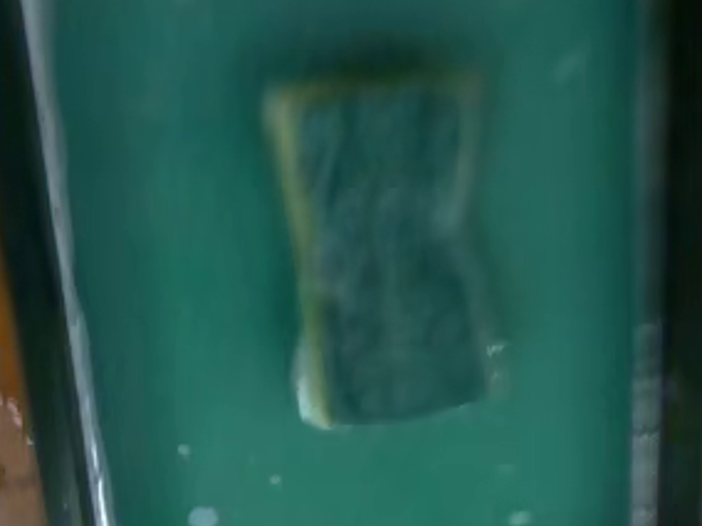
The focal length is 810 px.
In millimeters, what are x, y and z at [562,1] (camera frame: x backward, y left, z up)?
(-230, -61, 75)

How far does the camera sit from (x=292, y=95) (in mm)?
224

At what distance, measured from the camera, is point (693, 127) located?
0.229 m

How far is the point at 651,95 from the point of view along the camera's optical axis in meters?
0.236

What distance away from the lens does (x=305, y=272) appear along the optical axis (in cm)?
22.7

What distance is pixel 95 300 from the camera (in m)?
0.226

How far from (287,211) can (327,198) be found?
0.041ft

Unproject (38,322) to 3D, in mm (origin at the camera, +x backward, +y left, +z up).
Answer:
(-218, 80, -16)

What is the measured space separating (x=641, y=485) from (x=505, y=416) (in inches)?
2.21

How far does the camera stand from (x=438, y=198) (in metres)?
0.227

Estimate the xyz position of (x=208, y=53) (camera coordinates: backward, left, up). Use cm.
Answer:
(-22.1, 3.7, 5.5)

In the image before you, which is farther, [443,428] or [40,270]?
[443,428]

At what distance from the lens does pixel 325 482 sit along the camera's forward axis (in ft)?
0.795

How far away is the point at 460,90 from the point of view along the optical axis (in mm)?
231

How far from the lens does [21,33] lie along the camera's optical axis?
0.698 ft

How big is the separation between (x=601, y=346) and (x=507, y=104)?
0.267ft

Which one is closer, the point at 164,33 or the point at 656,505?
the point at 164,33

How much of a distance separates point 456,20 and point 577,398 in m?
0.121

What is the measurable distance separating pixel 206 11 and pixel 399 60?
0.052m

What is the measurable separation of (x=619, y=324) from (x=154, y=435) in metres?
0.145
